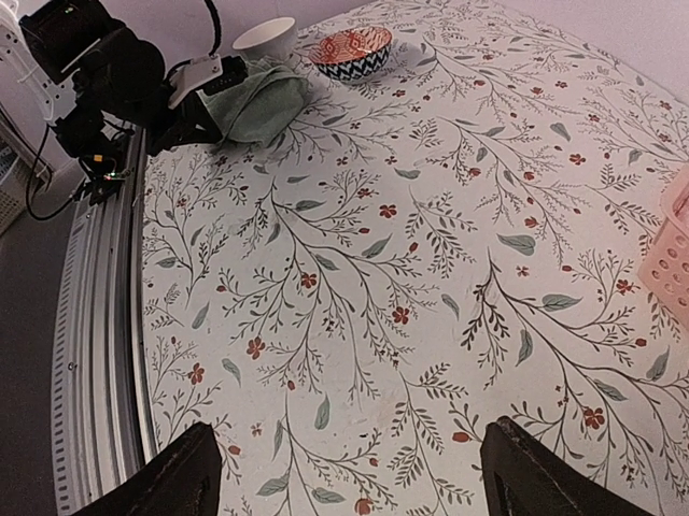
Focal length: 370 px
Question: For alignment with the green towel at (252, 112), how should the TCP move sideways and vertically in the tool frame?
1. left by 0.121 metres, then down by 0.068 metres
2. right by 0.121 metres, then up by 0.068 metres
3. right by 0.121 metres, then down by 0.068 metres
4. left by 0.121 metres, then up by 0.068 metres
Answer: 4

Question: How far ahead of the fingertips, along the approach axis, is the green towel?
1. 0.415 metres
2. 0.619 metres
Answer: 1

Question: Quick sanity check: is the red patterned bowl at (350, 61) closer than 0.2 metres to the end effector tips?
1. No
2. Yes
Answer: 1

